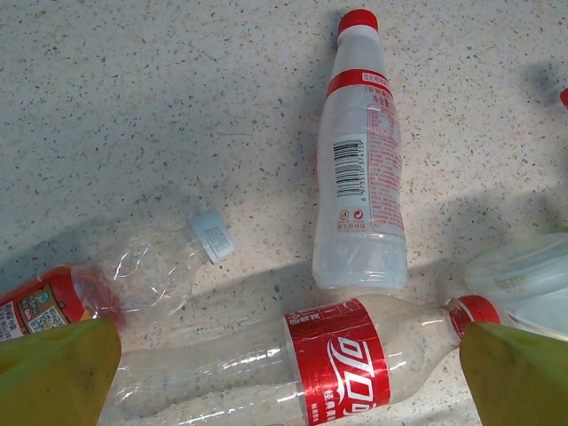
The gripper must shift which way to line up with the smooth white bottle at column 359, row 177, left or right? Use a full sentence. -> In this image, the smooth white bottle at column 359, row 177 sits on the gripper's right.
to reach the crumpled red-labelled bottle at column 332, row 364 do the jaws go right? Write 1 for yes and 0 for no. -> 1
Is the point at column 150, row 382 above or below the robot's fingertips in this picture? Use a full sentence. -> The point at column 150, row 382 appears below the robot's fingertips in the picture.
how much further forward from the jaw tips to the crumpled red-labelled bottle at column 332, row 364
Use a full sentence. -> The forward offset of the crumpled red-labelled bottle at column 332, row 364 from the gripper's fingertips along the tool axis is 5.3 cm.
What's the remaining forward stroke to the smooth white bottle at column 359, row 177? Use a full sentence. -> Depth-wise, along the approach, the smooth white bottle at column 359, row 177 lies in front of the fingers by 12.1 cm.
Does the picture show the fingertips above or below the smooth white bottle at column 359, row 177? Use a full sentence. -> The fingertips appear below the smooth white bottle at column 359, row 177 in the picture.
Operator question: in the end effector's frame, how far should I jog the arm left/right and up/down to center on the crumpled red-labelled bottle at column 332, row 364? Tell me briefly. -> Go 2.2 cm to the right and 7.5 cm down.
